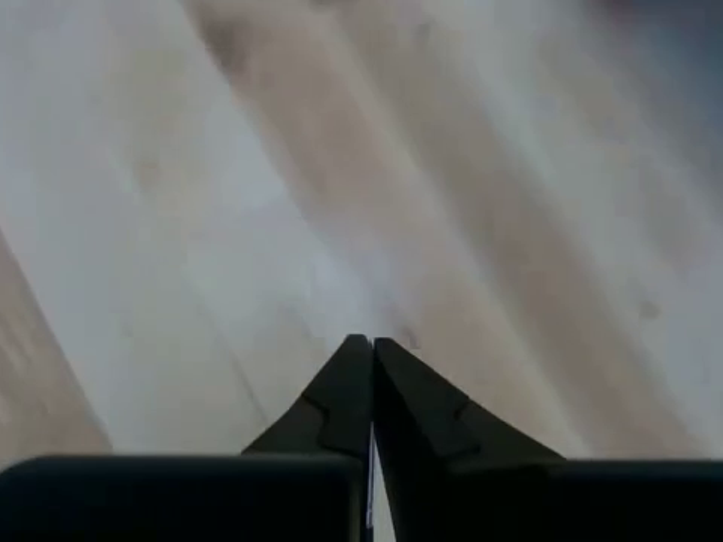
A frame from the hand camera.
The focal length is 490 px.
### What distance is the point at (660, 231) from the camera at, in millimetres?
About 193 mm.

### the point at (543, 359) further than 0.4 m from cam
No.

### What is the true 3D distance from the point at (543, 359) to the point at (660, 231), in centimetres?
About 7.1 cm.

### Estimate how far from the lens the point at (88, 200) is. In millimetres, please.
About 152 mm.

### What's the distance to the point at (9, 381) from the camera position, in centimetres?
About 13.8 cm.

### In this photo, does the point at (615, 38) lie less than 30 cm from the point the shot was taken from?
Yes.

